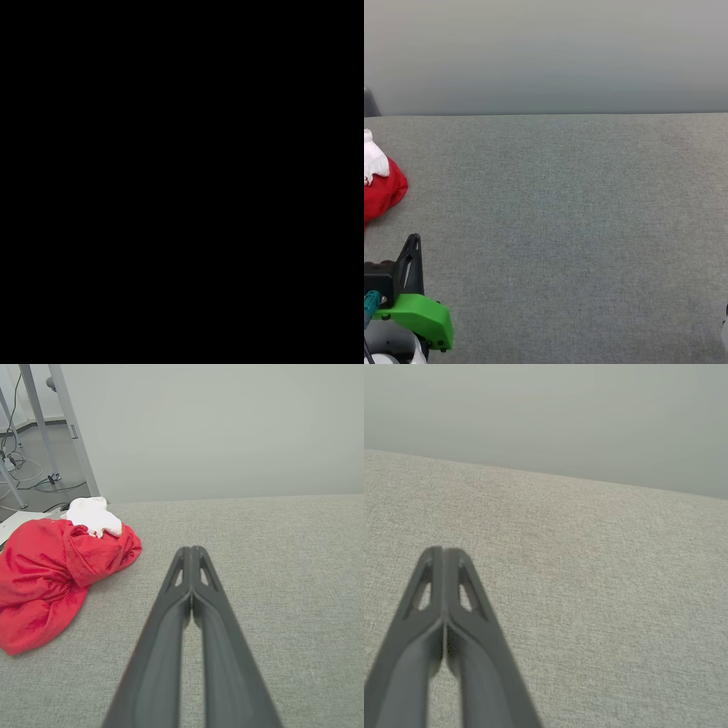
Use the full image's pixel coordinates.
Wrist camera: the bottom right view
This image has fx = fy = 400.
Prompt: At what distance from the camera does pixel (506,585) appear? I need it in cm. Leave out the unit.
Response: 30.0

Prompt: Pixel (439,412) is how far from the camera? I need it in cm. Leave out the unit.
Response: 61.3

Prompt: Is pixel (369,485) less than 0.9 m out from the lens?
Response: Yes.

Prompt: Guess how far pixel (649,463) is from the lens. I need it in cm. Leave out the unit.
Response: 68.5

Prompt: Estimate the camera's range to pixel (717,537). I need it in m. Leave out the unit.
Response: 0.429

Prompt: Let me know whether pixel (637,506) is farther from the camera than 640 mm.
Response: No.

